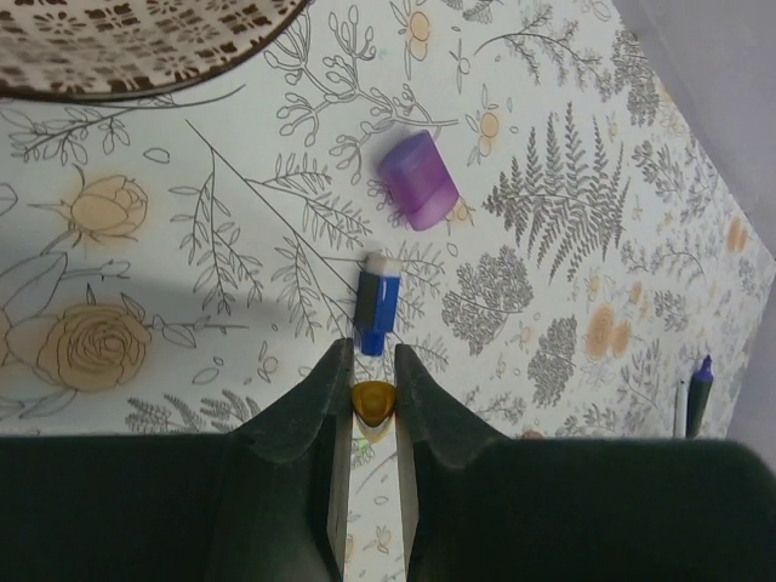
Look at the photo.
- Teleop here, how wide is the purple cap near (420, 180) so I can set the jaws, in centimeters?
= 2.4
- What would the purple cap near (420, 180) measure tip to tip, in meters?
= 0.035
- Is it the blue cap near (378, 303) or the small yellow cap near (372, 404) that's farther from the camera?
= blue cap
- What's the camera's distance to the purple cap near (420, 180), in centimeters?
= 18.2
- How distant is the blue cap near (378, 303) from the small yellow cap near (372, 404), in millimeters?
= 69
